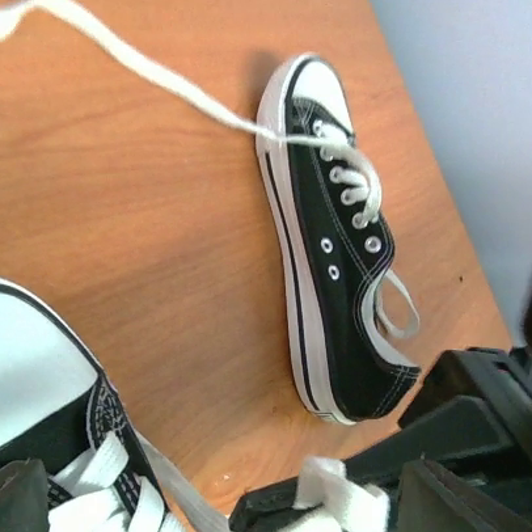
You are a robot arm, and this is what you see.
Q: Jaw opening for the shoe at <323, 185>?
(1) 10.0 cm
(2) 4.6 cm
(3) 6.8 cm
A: (3)
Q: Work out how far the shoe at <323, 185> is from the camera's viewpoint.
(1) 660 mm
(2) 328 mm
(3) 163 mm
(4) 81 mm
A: (2)
